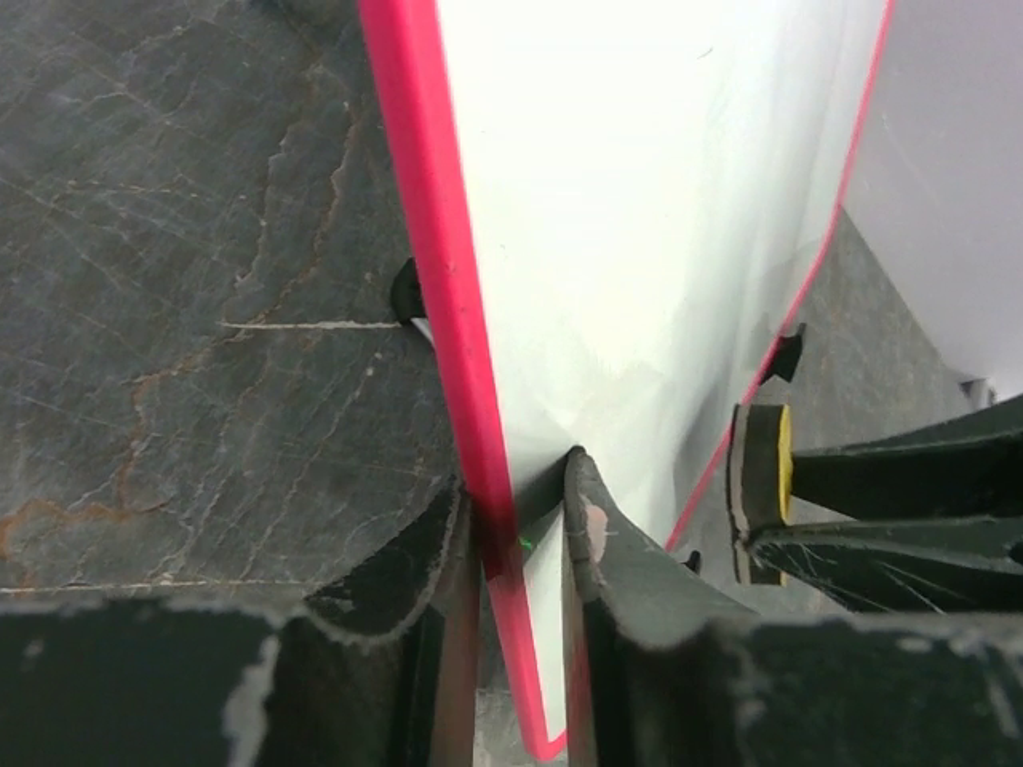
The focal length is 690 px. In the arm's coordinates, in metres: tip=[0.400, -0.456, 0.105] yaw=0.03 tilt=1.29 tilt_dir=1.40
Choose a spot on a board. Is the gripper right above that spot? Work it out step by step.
Board: at (640, 208)
Where the gripper would land: (519, 471)
Error right in the picture ≈ -0.002 m
Error up in the picture ≈ 0.042 m
Picture right, in the arm's axes = (cos(yaw), sin(yaw)) = (cos(0.03), sin(0.03)) = (1.000, 0.030)
Picture up, in the arm's axes = (-sin(yaw), cos(yaw)) = (-0.030, 1.000)
Move = error right × picture right + error up × picture up = -0.002 × (1.000, 0.030) + 0.042 × (-0.030, 1.000) = (-0.003, 0.042) m
Target = tip + move = (0.400, -0.456) + (-0.003, 0.042) = (0.397, -0.414) m
Distance to move = √((-0.003)² + 0.042²) = 0.042 m
Lined up (within 0.02 m)? 0.042 ≥ 0.02, so no
